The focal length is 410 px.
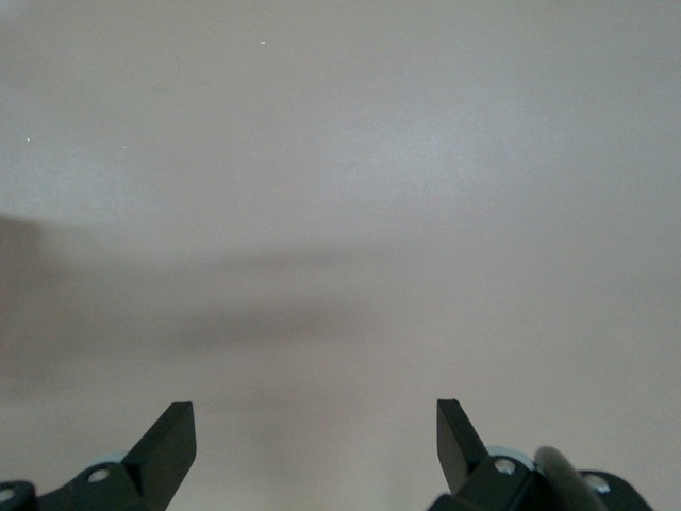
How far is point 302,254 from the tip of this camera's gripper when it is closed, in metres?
0.434

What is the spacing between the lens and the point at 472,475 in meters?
0.109

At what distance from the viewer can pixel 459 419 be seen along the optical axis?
0.130 meters

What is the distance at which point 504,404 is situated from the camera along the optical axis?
60.9cm

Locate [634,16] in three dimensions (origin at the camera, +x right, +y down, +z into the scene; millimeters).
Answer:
(374, -308, 524)

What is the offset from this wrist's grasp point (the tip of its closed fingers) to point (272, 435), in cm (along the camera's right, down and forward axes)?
(-9.8, 21.7, 47.1)

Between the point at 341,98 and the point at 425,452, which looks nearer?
the point at 341,98

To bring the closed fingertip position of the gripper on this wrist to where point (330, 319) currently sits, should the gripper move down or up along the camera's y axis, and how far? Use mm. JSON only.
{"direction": "down", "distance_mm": 32}

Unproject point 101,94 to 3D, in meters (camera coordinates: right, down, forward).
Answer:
(-0.337, -0.227, 0.568)

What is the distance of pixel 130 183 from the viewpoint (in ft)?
1.922

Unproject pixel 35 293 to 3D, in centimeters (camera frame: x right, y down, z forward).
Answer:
(-46.5, 5.5, 61.7)

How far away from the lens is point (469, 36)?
0.536 metres

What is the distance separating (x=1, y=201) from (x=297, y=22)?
499 millimetres

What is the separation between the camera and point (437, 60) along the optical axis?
1.779ft

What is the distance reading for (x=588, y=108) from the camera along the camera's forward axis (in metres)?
0.542

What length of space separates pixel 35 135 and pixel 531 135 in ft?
2.272

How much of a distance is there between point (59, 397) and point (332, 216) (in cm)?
51.7

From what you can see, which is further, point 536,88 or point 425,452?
point 425,452

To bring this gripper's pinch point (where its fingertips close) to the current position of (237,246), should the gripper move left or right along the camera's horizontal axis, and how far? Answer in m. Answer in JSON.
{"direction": "left", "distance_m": 0.141}

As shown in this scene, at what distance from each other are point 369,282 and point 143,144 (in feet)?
1.231

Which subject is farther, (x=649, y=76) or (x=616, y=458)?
(x=616, y=458)

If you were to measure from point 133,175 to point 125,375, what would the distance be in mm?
305

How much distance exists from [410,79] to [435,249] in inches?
9.17

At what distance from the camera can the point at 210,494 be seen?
2.148 ft

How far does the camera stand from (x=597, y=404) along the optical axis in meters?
0.603
